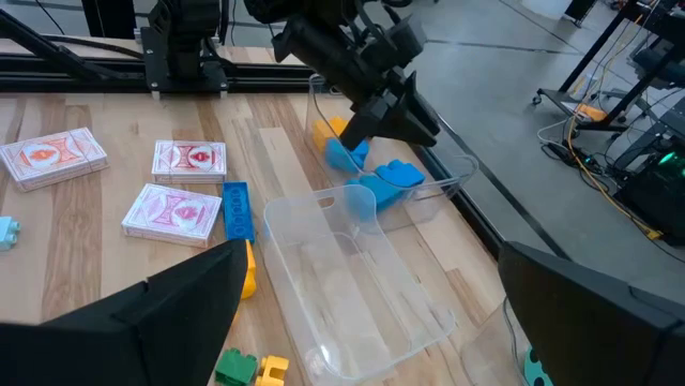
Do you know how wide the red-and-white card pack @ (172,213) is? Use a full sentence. A gripper closing on the red-and-white card pack @ (172,213) needs an opening of about 0.093 meters.
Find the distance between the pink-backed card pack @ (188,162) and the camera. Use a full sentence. The estimated depth of the pink-backed card pack @ (188,162) from the camera is 0.469 meters.
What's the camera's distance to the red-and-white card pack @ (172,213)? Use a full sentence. The camera depth at the red-and-white card pack @ (172,213) is 0.407 meters.
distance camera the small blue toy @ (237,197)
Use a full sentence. The distance from the camera to the small blue toy @ (237,197) comes out to 0.453 meters.
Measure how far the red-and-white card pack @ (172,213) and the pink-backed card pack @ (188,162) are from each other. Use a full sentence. The distance of the red-and-white card pack @ (172,213) from the pink-backed card pack @ (188,162) is about 0.091 meters.
